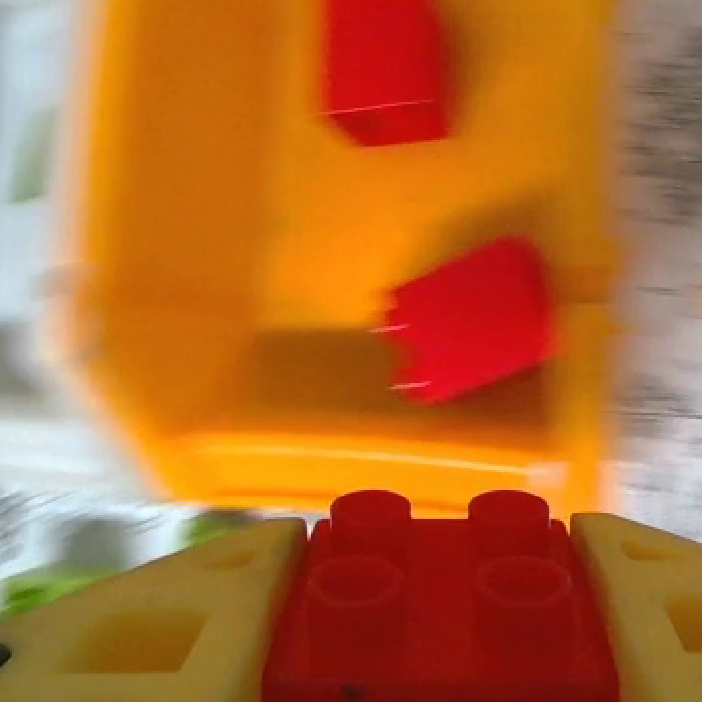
**To slide the orange bin @ (107, 183) away from the centre of the photo, which side of it should you push on, left or right?**
right

**Would the centre of the photo get closer to the orange bin @ (107, 183) if the orange bin @ (107, 183) were nudged slightly leftward?**
no

